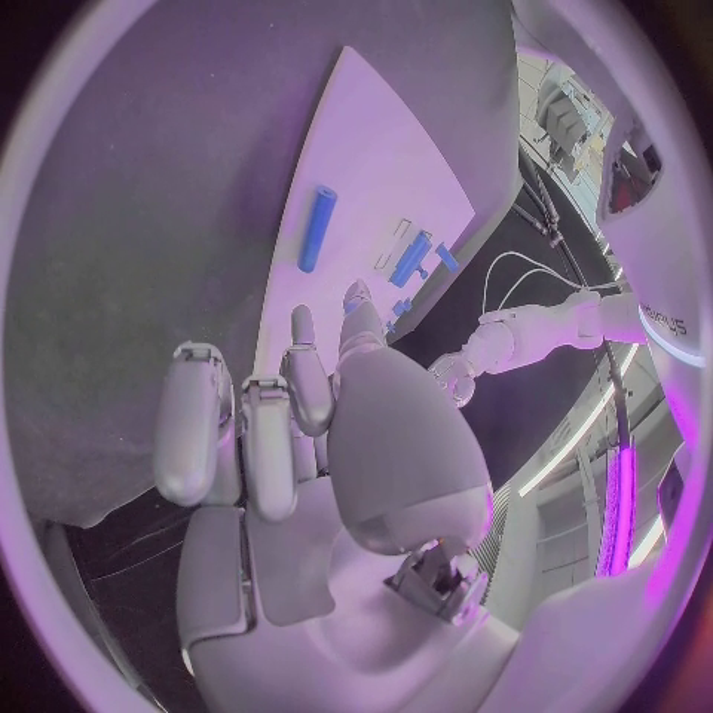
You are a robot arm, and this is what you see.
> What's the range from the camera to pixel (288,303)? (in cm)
17.3
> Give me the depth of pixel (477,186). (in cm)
23.5
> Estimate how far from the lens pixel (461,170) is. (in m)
0.180
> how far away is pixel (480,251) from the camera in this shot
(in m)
0.636
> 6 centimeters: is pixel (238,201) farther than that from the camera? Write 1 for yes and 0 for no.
1
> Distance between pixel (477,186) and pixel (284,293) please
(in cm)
31.8
